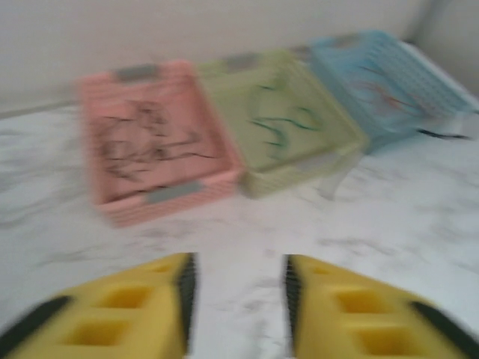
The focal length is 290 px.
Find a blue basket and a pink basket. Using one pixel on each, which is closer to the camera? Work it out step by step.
Blue basket: pixel (390, 91), depth ≈ 67.7 cm
Pink basket: pixel (162, 156), depth ≈ 52.8 cm
Compare the depths: 52.8 < 67.7
Answer: pink basket
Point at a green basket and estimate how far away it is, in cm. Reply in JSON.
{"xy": [295, 136], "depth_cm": 57.8}
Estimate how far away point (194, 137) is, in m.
0.559
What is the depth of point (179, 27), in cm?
58.3
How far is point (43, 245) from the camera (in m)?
0.427
